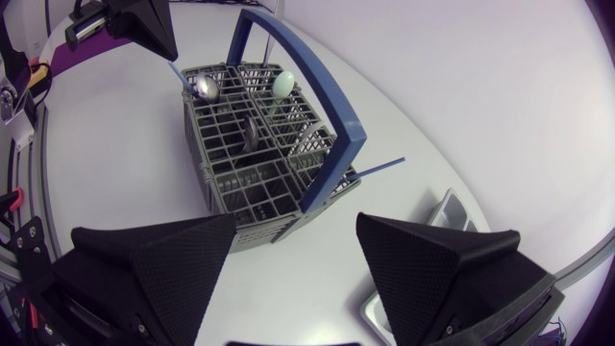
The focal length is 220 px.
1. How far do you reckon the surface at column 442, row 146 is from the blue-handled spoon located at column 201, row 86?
Just about 70.6 centimeters.
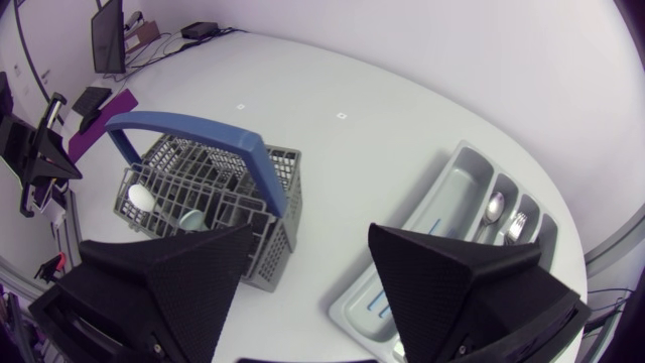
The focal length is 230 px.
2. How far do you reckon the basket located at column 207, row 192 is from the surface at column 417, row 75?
Just about 60.6 centimeters.
